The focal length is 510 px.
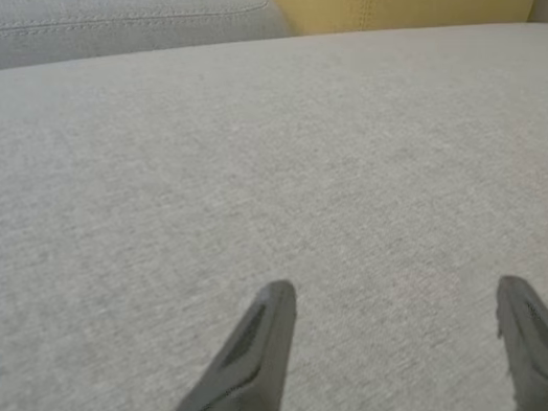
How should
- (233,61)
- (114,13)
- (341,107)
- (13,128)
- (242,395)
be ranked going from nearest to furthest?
(242,395) < (13,128) < (341,107) < (233,61) < (114,13)

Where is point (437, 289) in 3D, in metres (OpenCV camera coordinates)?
(0.056, 0.029, 0.169)

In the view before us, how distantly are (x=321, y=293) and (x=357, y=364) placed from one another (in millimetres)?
29

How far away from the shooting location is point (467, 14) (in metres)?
0.597

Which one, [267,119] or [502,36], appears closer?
[267,119]

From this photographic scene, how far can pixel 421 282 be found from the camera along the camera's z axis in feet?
0.562

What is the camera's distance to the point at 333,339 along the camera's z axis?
0.151 m

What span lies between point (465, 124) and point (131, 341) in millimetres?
206

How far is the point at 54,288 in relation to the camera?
16.3 centimetres

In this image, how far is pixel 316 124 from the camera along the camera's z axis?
0.837 ft

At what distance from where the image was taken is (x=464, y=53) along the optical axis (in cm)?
37.6

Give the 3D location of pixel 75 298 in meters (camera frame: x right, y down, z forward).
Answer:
(-0.055, 0.027, 0.160)

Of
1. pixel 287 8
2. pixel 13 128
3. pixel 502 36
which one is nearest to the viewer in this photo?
pixel 13 128

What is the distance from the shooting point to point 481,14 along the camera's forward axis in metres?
0.611

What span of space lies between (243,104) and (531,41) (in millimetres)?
301

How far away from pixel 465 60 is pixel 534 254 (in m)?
0.220

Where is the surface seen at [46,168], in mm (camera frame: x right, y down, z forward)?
(-82, -13, 214)

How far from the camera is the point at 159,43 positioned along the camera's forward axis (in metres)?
0.509

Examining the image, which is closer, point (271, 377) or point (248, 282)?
point (271, 377)

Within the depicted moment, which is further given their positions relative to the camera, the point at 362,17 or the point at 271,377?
the point at 362,17

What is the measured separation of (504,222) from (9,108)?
0.720 ft

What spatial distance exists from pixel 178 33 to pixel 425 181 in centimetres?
36.3

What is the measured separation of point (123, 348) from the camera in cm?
14.6
